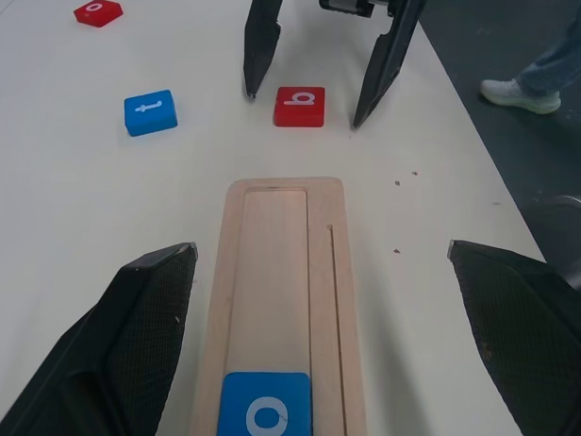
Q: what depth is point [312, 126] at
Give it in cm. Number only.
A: 23.1
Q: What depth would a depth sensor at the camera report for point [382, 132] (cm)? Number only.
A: 22.6
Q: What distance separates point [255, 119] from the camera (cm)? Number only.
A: 23.8
